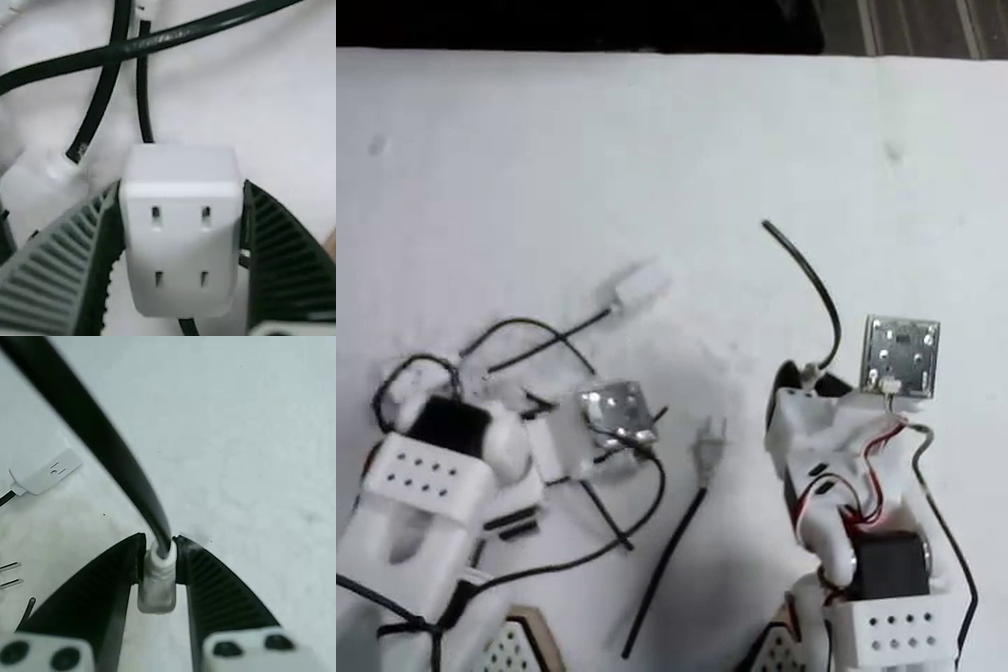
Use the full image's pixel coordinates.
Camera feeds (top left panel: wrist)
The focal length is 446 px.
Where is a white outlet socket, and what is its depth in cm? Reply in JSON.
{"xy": [179, 248], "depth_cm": 11.5}
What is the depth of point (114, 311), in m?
0.179
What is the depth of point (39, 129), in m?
0.146
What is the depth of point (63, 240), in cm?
10.0
